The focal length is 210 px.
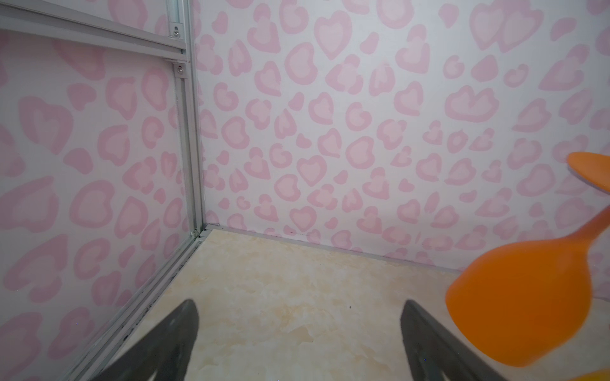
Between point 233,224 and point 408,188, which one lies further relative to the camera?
point 233,224

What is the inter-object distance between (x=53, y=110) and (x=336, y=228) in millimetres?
550

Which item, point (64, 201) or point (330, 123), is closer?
point (64, 201)

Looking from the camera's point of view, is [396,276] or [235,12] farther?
[396,276]

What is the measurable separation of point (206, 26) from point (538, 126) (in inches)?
27.74

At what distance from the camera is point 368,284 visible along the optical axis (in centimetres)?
47.6

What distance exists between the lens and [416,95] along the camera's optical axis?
44.2 centimetres

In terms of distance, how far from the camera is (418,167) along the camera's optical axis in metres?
0.495

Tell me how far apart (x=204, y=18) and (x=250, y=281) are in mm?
511

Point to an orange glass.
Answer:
(518, 297)

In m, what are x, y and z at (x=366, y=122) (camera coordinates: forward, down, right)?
(0.472, -0.142, 0.154)

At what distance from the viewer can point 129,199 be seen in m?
0.391

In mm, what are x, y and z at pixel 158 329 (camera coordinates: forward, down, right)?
(75, 46, -49)

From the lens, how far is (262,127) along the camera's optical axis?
50.1 cm

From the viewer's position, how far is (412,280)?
504 mm

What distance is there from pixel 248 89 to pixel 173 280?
413mm

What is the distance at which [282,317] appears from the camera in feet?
1.272

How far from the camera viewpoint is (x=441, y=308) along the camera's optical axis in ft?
1.461
